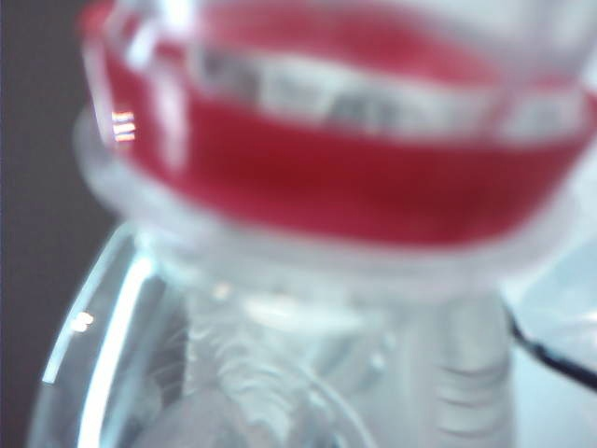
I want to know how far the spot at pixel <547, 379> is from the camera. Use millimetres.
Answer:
160 millimetres
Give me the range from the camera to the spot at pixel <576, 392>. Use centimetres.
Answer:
15.0 centimetres
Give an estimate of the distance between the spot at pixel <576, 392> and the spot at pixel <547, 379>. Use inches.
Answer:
0.5 inches
